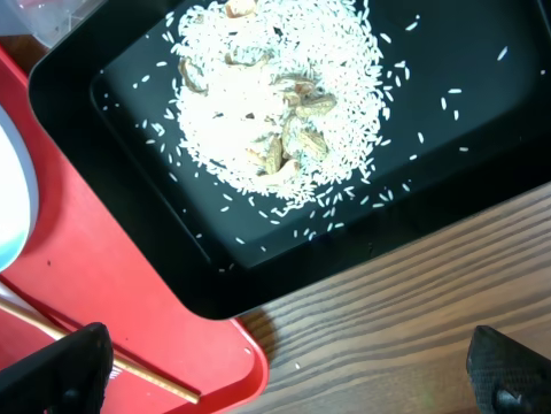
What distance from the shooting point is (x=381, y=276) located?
26.1cm

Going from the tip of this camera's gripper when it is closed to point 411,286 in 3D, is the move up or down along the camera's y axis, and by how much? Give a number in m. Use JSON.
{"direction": "down", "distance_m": 0.022}

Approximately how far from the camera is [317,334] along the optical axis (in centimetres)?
29.2

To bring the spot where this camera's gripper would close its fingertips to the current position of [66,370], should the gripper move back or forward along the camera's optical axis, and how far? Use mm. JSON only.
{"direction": "back", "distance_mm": 17}

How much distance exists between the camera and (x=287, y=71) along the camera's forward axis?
21.3cm

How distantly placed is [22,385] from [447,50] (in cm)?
22.1

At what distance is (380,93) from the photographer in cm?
21.1

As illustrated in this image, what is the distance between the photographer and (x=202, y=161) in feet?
0.816

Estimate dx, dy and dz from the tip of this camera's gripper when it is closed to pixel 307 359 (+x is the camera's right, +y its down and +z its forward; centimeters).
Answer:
(2.3, 9.0, 21.0)

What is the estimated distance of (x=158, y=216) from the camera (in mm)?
260

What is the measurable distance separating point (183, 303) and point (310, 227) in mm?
99

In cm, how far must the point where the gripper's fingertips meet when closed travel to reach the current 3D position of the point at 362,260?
13.0

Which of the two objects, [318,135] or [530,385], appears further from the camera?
[318,135]

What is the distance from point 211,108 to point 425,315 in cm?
20.7

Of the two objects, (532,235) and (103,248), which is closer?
(532,235)

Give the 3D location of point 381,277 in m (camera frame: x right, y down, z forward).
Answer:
(0.076, 0.050, 0.261)

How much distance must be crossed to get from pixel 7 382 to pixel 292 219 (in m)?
0.199

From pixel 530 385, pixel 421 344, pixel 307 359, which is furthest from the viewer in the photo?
pixel 307 359

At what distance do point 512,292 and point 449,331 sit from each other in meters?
0.052

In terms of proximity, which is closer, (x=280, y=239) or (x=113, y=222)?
(x=280, y=239)

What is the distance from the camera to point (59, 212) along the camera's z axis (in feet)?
0.949

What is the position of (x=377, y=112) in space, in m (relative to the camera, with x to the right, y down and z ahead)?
(0.059, -0.055, 0.215)

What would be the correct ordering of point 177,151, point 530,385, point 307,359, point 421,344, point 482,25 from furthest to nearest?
point 307,359, point 421,344, point 177,151, point 482,25, point 530,385

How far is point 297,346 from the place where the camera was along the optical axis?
30.1 centimetres

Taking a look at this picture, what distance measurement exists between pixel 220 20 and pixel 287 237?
0.142 m

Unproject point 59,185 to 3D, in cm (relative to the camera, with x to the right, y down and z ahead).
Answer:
(-16.0, -1.6, 28.0)

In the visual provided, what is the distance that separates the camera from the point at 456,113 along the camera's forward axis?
208mm
